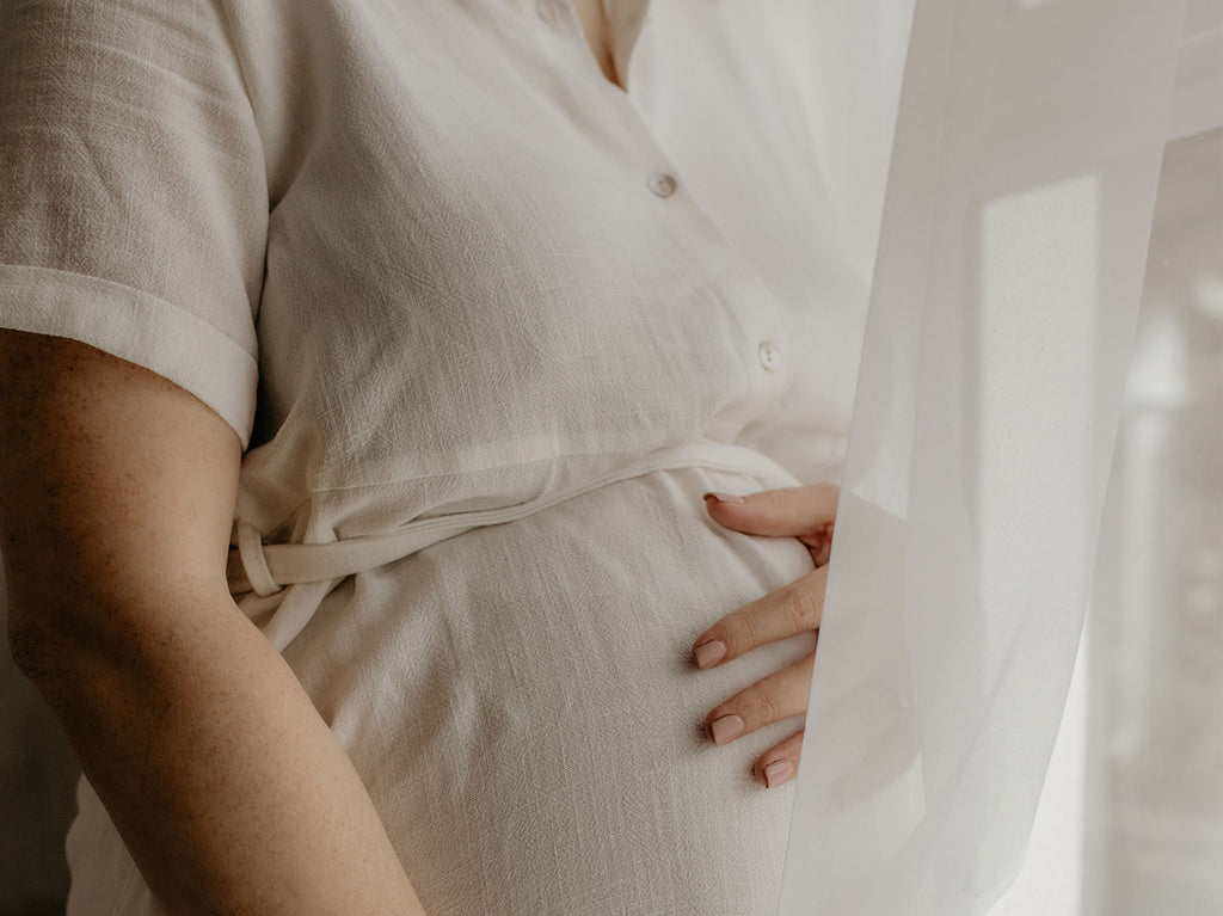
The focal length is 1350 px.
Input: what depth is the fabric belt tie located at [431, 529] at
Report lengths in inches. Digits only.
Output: 21.6
